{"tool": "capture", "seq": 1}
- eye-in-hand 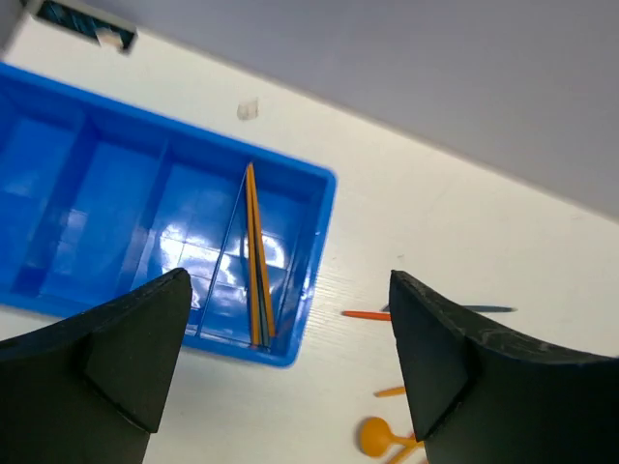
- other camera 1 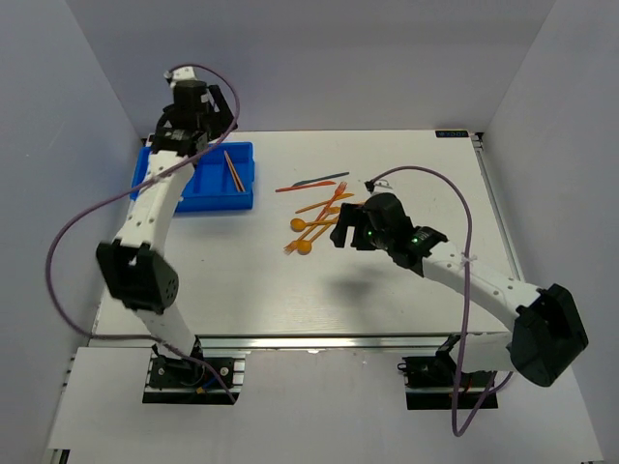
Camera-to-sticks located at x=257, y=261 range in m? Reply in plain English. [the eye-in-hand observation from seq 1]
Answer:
0.406 meters, roughly.
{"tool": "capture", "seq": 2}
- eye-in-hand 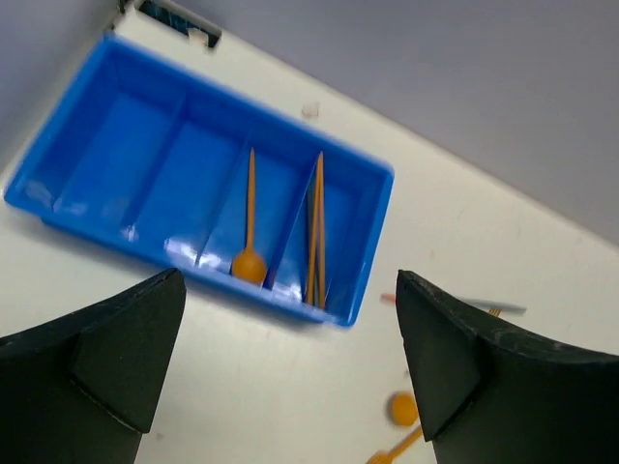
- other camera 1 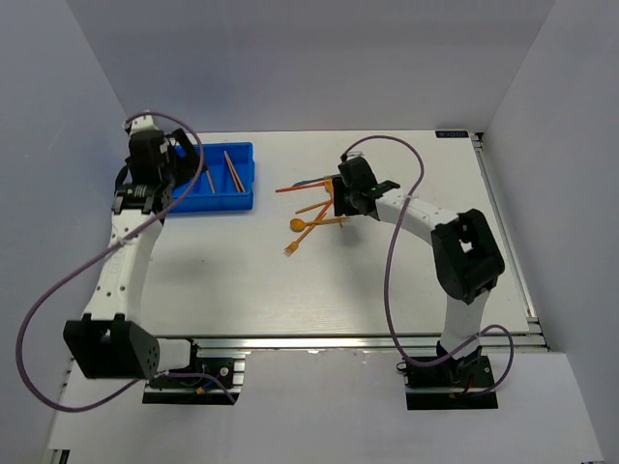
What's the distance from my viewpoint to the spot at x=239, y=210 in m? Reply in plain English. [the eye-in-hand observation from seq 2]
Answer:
Depth: 0.466 meters.
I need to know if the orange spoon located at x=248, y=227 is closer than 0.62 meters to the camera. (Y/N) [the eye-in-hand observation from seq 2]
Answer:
Y.
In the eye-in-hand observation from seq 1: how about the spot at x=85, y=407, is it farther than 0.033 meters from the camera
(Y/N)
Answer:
Y.
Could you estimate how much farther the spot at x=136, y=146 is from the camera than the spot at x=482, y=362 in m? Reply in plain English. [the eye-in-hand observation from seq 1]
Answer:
by 0.347 meters
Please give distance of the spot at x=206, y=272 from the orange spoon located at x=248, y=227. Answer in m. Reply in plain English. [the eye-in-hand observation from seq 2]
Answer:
It's about 0.113 meters.
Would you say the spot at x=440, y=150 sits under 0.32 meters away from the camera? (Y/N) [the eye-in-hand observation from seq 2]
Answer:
N.
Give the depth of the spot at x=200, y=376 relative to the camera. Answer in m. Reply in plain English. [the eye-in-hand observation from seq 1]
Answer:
Estimated at 0.397 meters.
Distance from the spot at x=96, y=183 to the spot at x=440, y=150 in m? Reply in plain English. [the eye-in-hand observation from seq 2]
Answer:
Estimated: 0.481 meters.
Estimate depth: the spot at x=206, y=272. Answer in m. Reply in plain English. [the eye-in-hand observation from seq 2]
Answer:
Estimated at 0.357 meters.
